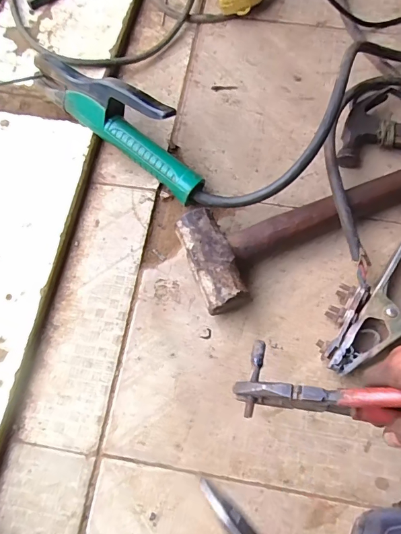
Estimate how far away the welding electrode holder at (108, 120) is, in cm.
46.9
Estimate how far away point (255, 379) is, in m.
0.34
